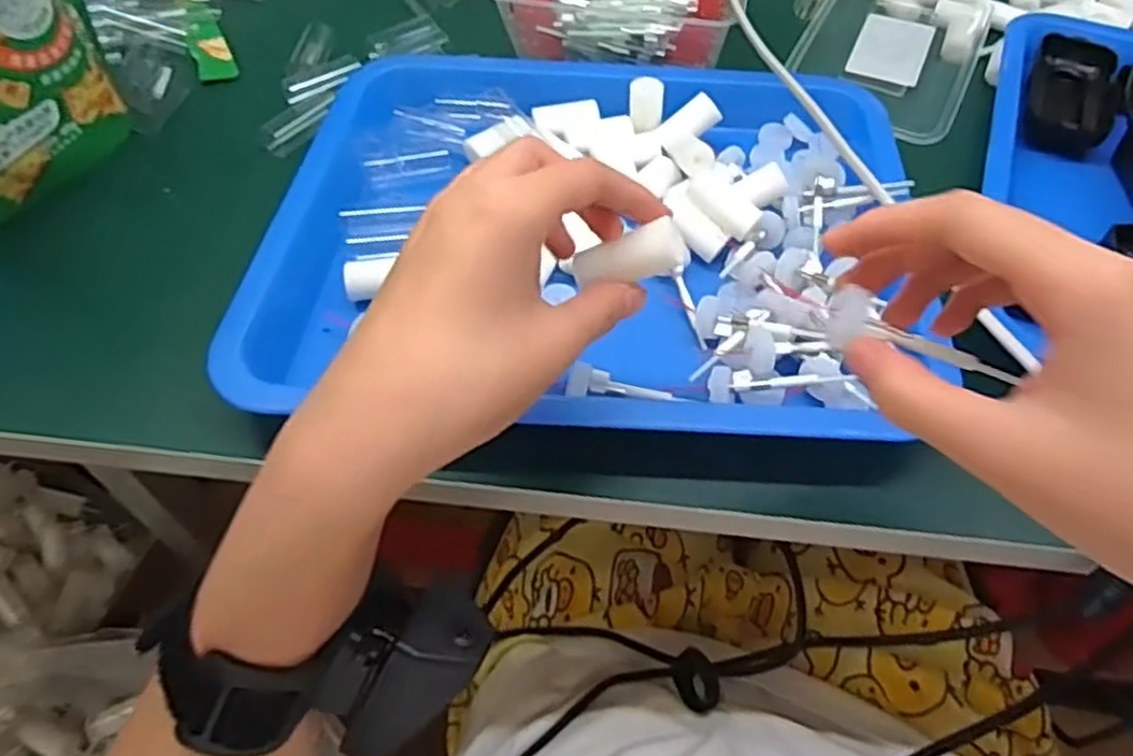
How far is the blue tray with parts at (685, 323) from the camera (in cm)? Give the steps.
Edge pixels: (205, 364), (864, 396)
True size ≈ 35.4 cm
Size in pixels = √((864 − 205)² + (396 − 364)²) = 660 px
Focal length ≈ 780 px
Distance = focal length × true size ÷ size in pixels = 780 × 35.4 ÷ 660 = 41.8 cm
